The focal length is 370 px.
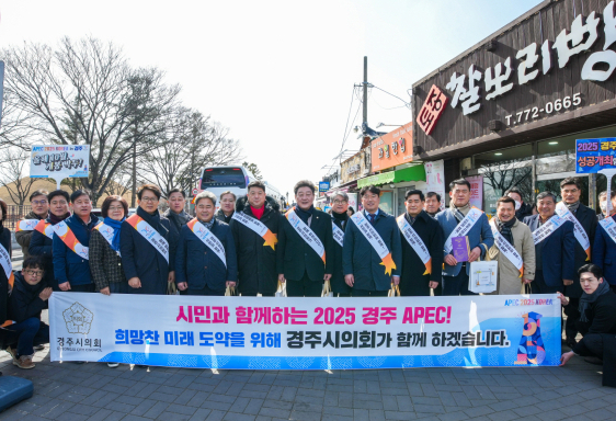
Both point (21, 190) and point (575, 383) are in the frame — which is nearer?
point (575, 383)

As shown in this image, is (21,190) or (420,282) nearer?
(420,282)

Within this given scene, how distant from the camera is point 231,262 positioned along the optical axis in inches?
157

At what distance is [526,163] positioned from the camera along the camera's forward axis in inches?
310

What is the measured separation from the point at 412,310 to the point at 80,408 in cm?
302

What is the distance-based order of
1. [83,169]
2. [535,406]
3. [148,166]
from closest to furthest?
[535,406], [83,169], [148,166]

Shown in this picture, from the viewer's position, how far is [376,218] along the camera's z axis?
159 inches

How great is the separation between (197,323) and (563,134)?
7.17 m

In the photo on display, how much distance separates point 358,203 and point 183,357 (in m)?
16.5

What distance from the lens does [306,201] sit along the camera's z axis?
4185 mm

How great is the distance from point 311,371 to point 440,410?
4.16ft

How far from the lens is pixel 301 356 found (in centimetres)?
360

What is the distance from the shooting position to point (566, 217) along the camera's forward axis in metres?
4.18

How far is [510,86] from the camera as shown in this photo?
23.2 feet

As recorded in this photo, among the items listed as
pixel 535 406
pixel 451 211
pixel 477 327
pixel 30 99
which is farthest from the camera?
pixel 30 99

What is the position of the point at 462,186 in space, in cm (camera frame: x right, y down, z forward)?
(179, -27, 425)

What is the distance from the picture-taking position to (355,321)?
3.58 meters

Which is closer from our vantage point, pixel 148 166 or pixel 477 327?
pixel 477 327

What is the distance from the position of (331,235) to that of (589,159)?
12.6 ft

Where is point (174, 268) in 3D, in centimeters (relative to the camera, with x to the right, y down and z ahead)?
(-151, 65, 416)

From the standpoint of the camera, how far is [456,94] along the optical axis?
875 cm

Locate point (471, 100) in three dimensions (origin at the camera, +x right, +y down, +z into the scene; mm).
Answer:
(3674, -2466, 8187)

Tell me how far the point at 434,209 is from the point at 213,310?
3.20 metres
